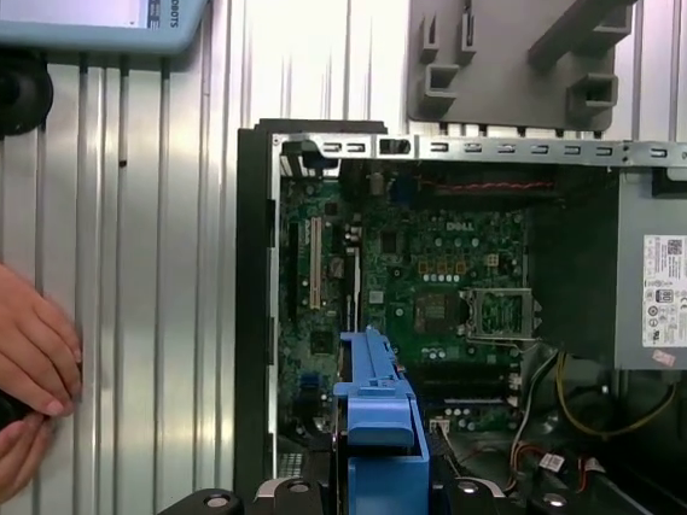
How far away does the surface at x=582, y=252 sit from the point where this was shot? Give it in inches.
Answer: 14.8 inches.
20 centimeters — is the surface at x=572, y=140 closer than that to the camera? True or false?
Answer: False.
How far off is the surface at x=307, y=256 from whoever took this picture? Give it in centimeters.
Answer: 45.9 centimeters.
